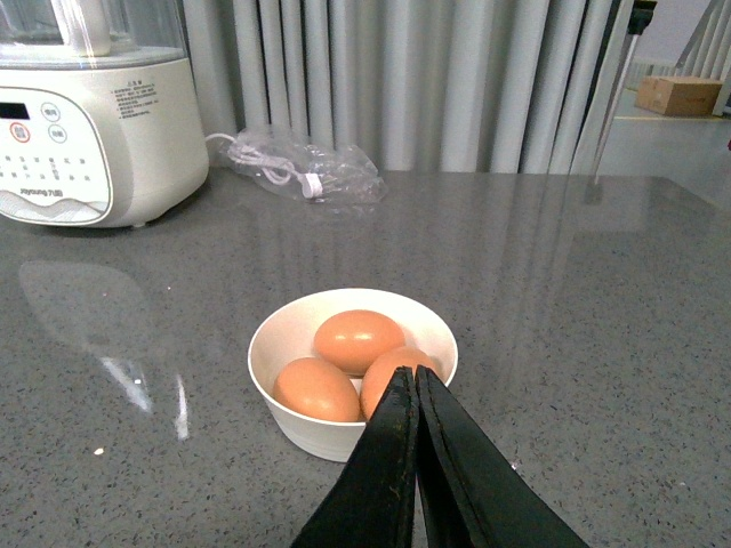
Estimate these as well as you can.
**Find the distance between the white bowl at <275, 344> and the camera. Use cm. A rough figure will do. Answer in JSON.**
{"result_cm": 28}

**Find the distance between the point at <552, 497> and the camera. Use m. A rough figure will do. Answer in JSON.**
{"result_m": 0.23}

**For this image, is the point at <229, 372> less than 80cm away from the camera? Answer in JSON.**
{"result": true}

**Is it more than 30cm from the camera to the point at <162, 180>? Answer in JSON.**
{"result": true}

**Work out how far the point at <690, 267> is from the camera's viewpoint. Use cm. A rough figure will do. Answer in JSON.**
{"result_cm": 45}

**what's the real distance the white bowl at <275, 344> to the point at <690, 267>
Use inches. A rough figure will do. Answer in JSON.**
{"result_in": 16}

